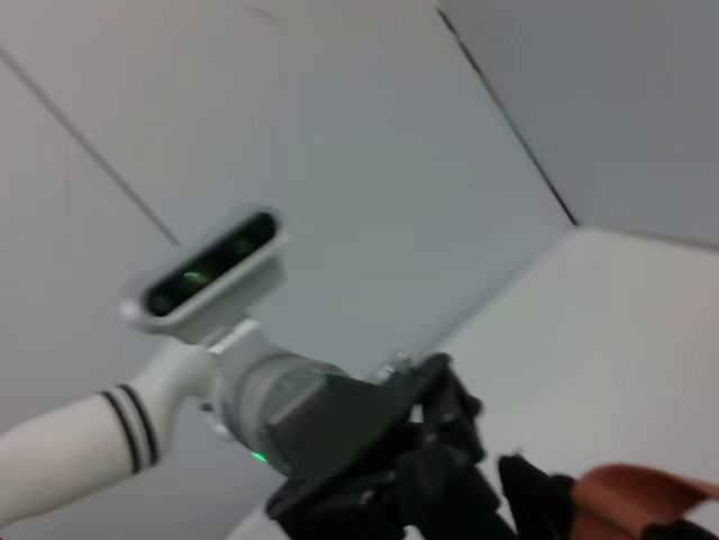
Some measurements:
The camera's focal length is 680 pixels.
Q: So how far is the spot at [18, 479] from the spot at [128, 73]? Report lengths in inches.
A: 18.9
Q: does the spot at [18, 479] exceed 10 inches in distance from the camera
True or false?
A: true
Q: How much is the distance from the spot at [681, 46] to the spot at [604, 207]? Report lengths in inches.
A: 11.3
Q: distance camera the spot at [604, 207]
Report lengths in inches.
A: 31.8
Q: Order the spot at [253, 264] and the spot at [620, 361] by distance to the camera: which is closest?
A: spot at [253, 264]
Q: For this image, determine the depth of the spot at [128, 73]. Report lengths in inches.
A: 28.6
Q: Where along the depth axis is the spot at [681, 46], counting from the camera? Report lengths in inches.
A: 21.3
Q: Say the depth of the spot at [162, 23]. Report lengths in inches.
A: 28.5
